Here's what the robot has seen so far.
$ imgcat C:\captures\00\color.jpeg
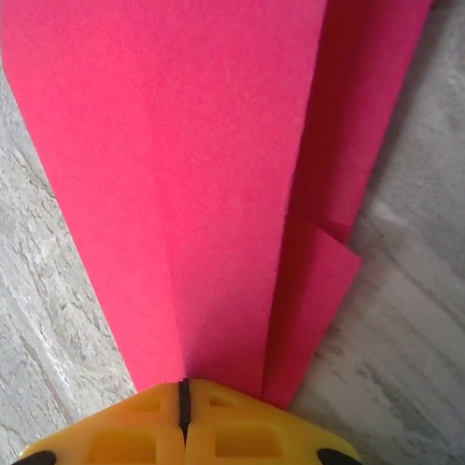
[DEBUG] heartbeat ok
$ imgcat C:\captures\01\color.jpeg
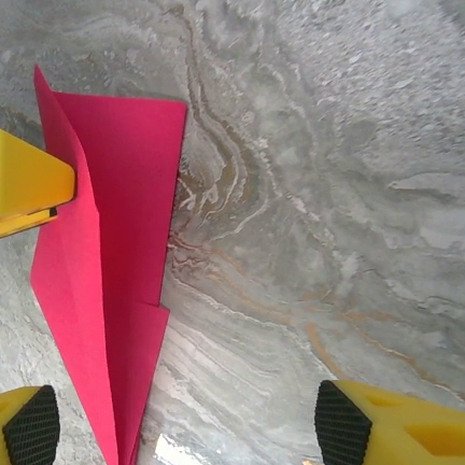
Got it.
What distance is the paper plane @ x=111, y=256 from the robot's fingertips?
0.126 metres.
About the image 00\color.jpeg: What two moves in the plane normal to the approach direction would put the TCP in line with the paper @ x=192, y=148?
Right 0.001 metres, up 0.056 metres.
